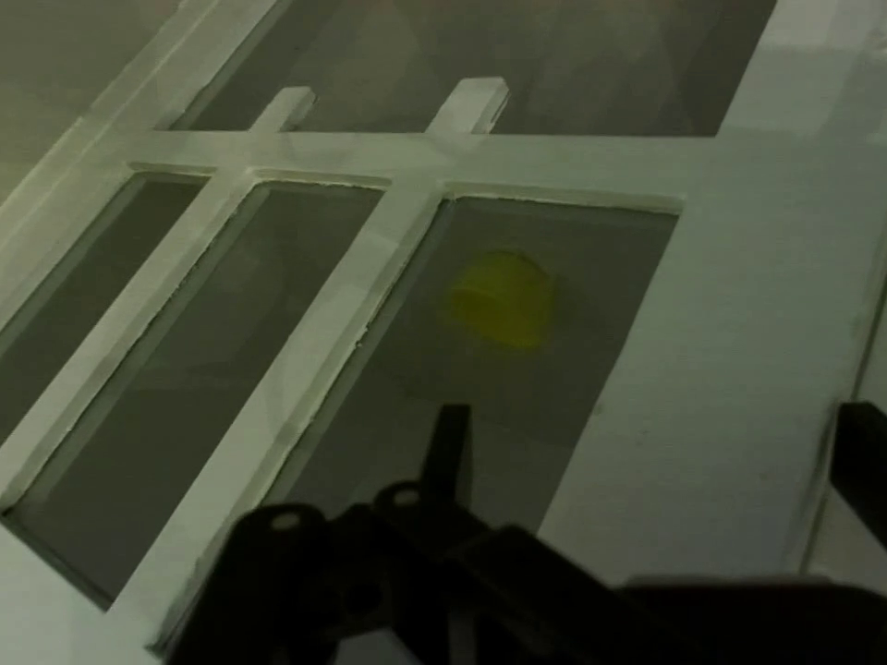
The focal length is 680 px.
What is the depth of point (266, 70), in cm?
44.0
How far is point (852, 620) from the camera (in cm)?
8.9
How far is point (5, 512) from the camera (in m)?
0.279
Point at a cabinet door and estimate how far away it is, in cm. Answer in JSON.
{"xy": [358, 272], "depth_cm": 26.1}
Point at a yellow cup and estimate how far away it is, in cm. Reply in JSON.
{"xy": [505, 297], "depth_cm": 23.7}
